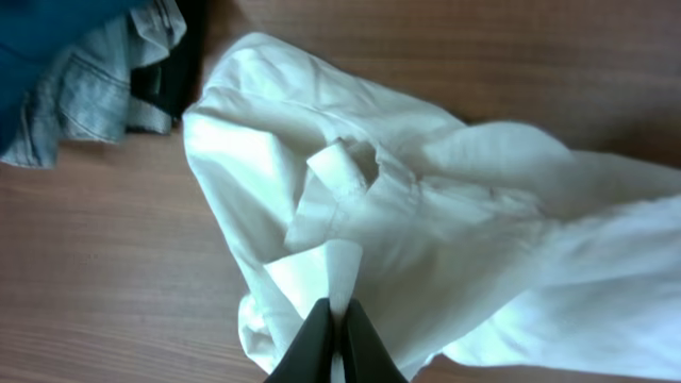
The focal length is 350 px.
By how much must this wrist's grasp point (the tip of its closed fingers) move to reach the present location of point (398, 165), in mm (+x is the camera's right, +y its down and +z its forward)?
(42, -53, 156)

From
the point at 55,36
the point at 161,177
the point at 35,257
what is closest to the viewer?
the point at 55,36

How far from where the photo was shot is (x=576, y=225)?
247mm

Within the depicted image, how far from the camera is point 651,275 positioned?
268 mm

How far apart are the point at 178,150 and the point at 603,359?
0.40 meters

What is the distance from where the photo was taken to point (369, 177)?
0.25 meters

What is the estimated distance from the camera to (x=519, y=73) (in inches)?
9.45

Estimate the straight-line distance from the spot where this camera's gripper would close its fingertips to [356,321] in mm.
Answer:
20

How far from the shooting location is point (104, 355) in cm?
33.1

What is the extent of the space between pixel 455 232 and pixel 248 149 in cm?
16.1

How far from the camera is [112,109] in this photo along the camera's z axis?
0.22 metres

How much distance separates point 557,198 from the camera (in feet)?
0.83

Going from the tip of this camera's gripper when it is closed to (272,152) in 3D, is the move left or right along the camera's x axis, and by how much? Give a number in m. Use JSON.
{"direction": "left", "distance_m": 0.048}

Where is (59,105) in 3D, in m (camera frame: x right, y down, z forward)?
(-0.184, -0.056, 0.222)

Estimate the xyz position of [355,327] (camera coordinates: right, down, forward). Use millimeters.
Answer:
(3, 29, 74)

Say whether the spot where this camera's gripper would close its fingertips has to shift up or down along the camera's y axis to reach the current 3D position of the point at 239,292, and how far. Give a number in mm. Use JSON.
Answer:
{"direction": "down", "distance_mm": 54}

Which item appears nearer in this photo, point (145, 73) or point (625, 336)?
point (145, 73)

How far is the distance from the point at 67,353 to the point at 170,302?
128 mm

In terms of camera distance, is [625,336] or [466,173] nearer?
[466,173]

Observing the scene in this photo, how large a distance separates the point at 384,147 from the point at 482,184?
0.08 metres

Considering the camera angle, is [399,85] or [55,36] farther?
[399,85]

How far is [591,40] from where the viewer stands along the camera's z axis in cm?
23.2

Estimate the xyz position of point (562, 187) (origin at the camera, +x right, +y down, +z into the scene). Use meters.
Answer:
(0.164, -0.003, 0.253)

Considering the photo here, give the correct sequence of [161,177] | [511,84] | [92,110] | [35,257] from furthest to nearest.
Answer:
1. [35,257]
2. [161,177]
3. [511,84]
4. [92,110]

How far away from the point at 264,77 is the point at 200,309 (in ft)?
0.69

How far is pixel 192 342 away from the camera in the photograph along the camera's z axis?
0.32 meters
